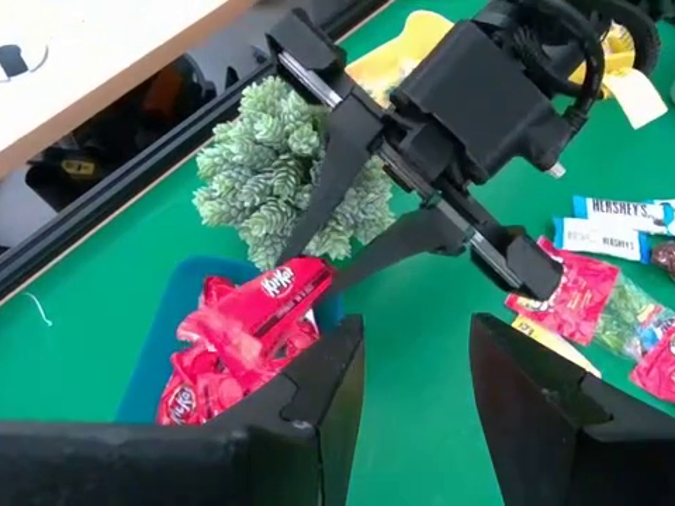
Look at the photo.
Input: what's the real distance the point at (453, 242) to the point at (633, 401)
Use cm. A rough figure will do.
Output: 15
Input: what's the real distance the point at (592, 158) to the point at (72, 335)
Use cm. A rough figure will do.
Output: 52
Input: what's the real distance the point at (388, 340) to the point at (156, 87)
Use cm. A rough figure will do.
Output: 82
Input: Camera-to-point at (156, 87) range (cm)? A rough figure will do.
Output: 95
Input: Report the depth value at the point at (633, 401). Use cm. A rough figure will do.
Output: 6
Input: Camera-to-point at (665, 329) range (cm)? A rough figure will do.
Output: 37
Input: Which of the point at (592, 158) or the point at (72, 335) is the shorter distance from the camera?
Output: point at (72, 335)
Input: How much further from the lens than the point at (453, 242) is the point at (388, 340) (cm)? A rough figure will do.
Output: 17
